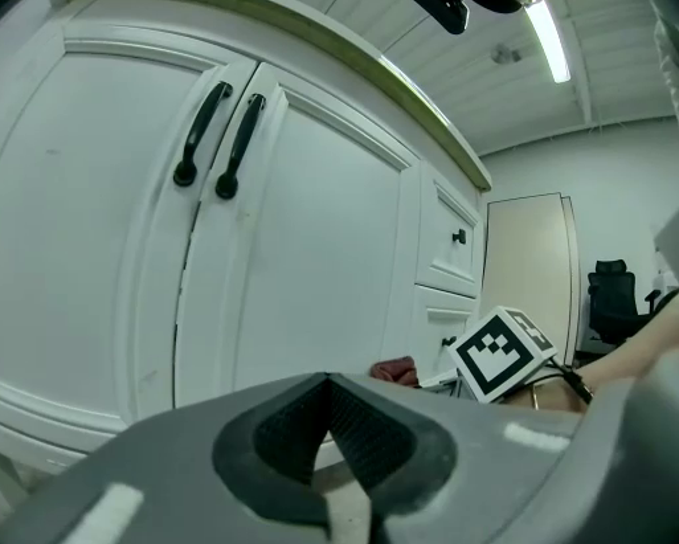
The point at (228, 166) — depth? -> 13.5 cm
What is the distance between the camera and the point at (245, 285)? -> 16.2 cm
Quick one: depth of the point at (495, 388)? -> 13.3 cm
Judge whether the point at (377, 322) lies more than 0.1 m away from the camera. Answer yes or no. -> yes
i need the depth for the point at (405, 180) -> 29.7 cm
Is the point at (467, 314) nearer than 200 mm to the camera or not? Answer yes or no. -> no
